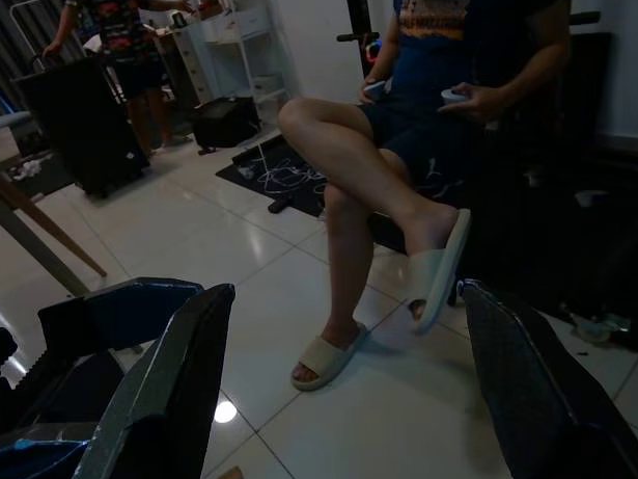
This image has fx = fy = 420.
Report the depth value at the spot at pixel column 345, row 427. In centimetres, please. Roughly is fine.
99 cm.
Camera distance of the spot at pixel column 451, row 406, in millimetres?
964 mm.
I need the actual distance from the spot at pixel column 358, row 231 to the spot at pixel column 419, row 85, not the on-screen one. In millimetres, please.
412 mm.
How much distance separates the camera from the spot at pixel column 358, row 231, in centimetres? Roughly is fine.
94 cm.
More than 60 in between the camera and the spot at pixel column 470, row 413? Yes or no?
No.
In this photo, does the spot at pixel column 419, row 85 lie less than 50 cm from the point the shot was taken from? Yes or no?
No.
